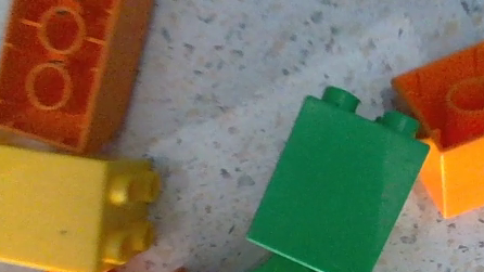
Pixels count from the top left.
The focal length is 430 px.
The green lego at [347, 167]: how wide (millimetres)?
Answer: 31 mm
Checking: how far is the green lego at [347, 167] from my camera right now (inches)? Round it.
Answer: 4 in
